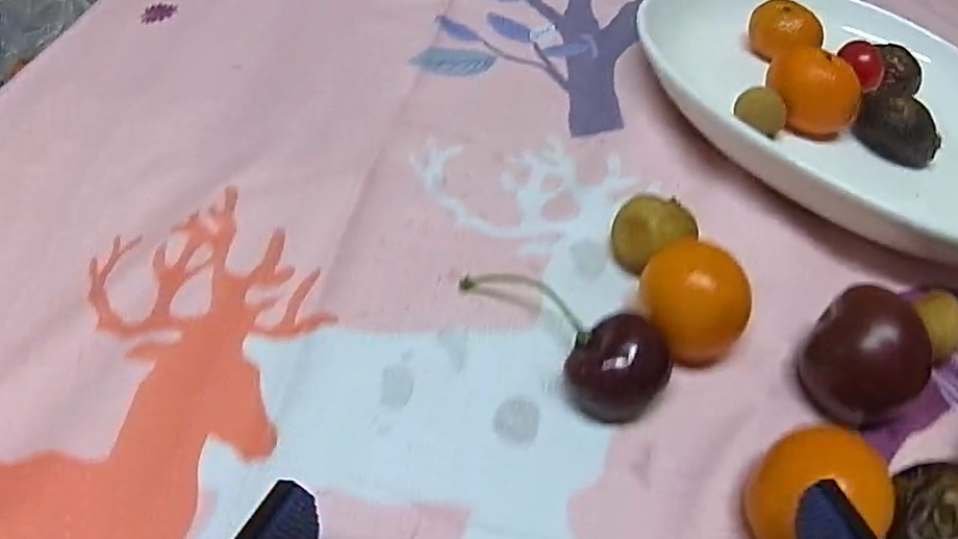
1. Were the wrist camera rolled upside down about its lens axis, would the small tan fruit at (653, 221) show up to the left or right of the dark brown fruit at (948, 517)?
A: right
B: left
A
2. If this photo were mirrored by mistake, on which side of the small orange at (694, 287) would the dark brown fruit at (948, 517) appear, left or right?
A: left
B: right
A
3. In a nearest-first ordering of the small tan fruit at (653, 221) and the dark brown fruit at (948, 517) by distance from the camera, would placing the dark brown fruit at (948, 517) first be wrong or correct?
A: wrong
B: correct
B
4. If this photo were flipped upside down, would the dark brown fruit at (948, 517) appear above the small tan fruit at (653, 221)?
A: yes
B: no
A
